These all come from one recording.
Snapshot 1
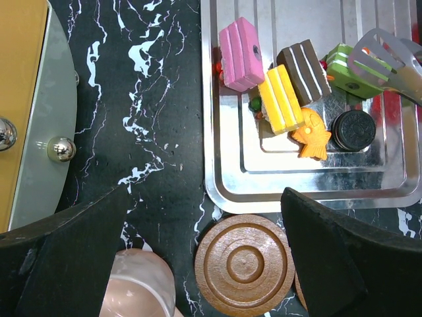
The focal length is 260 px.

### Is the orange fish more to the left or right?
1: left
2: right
2

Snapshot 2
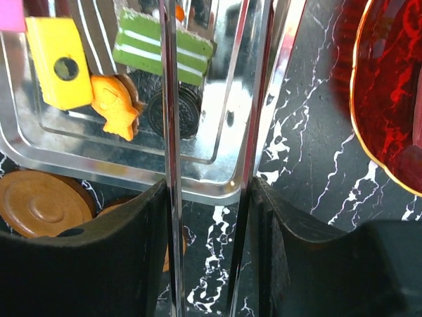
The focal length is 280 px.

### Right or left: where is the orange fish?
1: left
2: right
1

